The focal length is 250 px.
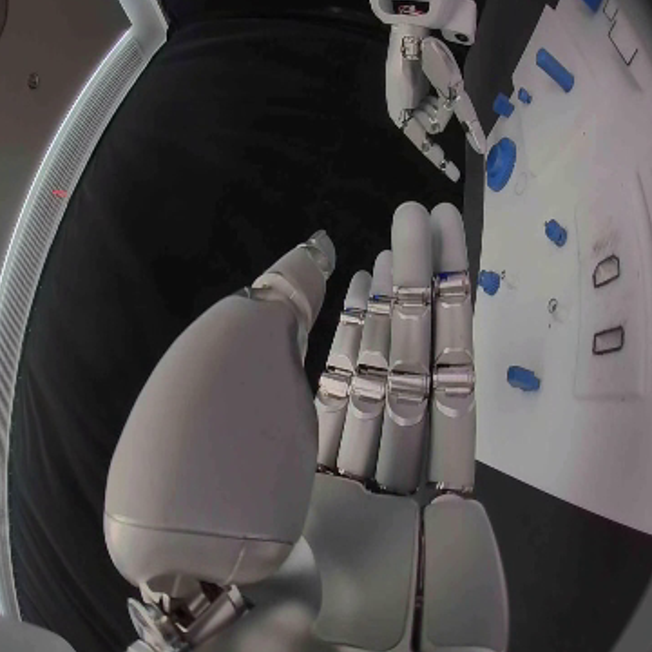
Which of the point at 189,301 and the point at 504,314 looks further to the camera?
the point at 189,301

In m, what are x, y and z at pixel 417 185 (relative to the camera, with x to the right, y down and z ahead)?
(0.282, -0.333, 0.684)

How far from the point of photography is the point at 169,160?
0.636 metres

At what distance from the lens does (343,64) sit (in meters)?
0.720

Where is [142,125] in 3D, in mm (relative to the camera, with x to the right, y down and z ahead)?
(-699, -650, 680)

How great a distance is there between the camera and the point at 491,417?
0.184 m

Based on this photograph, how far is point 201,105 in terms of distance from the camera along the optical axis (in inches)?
26.61

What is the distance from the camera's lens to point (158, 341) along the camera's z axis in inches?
21.08

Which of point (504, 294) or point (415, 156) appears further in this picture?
point (415, 156)

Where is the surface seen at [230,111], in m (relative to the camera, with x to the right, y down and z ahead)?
(-0.294, -0.574, 0.664)

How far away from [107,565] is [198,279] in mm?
790

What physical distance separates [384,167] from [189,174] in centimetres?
58.6

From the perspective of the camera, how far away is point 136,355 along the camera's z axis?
1.731 feet

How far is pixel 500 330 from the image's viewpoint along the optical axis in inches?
7.83

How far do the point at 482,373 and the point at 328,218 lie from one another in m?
0.490

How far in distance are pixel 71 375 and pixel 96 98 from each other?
1.024m

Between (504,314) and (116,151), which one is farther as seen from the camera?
(116,151)

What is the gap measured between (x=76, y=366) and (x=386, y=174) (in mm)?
1068

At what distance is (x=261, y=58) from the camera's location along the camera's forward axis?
2.340 ft

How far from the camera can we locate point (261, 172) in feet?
2.028

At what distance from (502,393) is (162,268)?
0.725 meters
